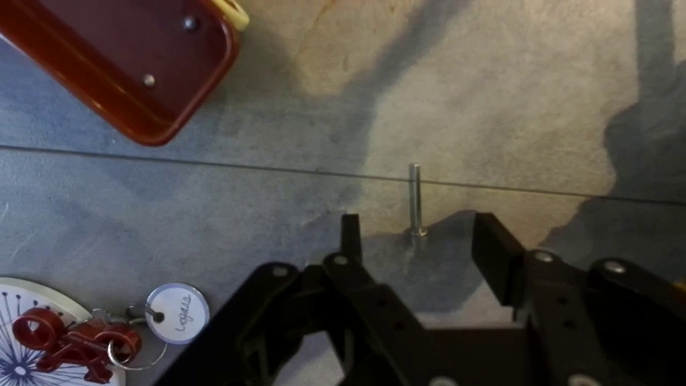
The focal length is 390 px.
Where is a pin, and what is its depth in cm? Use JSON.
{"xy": [416, 200], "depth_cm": 17.3}
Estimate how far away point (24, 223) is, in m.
0.184
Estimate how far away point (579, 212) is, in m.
0.172
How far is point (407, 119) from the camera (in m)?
0.161
